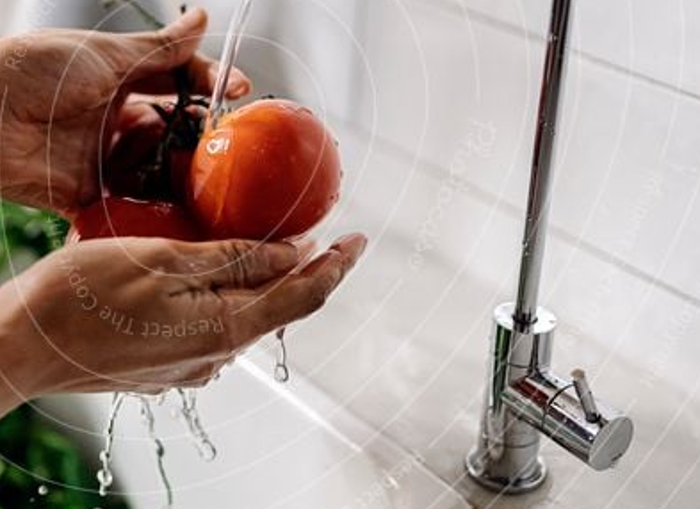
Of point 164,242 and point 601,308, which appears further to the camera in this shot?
point 601,308

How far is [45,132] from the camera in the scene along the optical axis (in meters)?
0.51

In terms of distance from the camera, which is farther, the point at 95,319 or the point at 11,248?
the point at 11,248

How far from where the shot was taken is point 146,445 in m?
0.53

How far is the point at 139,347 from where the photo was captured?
442 millimetres

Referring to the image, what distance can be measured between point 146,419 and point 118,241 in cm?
11

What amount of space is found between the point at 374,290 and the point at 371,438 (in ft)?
0.24

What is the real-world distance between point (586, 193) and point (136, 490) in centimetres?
23

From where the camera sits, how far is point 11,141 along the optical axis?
0.51m

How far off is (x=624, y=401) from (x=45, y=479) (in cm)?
24

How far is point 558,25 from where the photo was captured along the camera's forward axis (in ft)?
1.42

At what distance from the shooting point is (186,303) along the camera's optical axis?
0.43m

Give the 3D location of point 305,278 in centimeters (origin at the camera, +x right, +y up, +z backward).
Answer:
(-2, -1, -46)

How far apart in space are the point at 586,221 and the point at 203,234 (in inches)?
7.6

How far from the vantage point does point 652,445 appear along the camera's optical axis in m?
0.53

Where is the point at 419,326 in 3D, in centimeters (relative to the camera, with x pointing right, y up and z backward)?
(3, -3, -58)

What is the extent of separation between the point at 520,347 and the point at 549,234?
0.29 ft

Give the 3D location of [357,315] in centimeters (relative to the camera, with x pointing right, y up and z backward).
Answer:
(0, -3, -57)

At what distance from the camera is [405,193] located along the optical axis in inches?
23.3

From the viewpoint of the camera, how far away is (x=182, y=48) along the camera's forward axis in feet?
1.62
